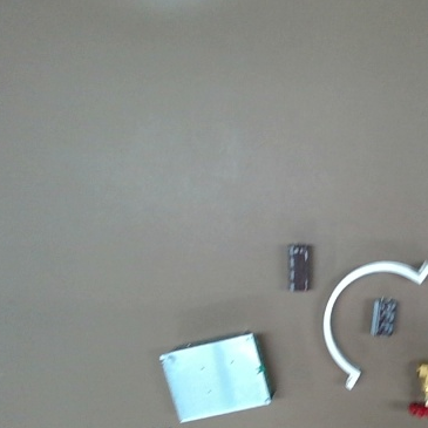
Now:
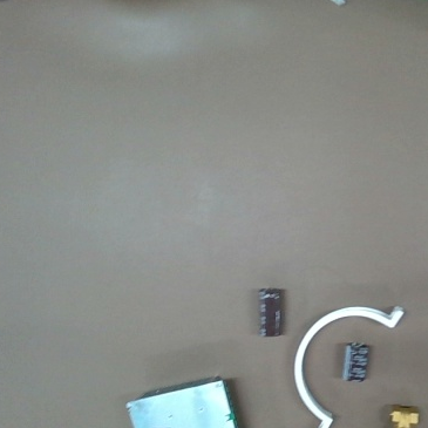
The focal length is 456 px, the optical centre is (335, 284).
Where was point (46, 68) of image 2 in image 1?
[71, 19]
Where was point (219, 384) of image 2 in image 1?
[249, 337]
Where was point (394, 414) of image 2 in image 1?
[421, 369]
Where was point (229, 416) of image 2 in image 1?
[259, 369]
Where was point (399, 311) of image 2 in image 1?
[427, 266]
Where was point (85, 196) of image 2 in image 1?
[114, 151]
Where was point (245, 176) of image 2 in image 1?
[273, 130]
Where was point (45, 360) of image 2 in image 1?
[79, 314]
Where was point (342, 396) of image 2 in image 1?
[370, 351]
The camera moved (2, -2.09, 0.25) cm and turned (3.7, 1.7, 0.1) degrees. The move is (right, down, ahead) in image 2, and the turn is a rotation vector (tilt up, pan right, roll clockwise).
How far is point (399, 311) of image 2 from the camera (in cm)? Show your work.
In image 1: (427, 266)
Lens distortion: small
With the camera's turn undone = (427, 266) rotated by (-3.7, -1.7, -0.1) degrees = (413, 295)
Parallax in y = 295 - 311 = -16 px
Pixels from centre = 295 - 284 = 11 px
Depth = (focal length · move down - pixels from centre · move ahead) / parallax = (456 · (-2.09) - 11 · 0.25) / (-16) = (-953.04 - 2.75) / (-16) = -955.79 / (-16) = 59.7 cm
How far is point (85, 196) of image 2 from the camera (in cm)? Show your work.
In image 1: (114, 151)
Lens distortion: small
With the camera's turn undone = (114, 151) rotated by (-3.7, -1.7, -0.1) degrees = (101, 181)
Parallax in x = 101 - 85 = 16 px
Pixels from centre = 101 - 335 = -234 px
Depth = (focal length · move right - pixels from centre · move ahead) / parallax = (456 · 2 - (-234) · 0.25) / 16 = (912 - (-58.5)) / 16 = 970.5 / 16 = 60.7 cm
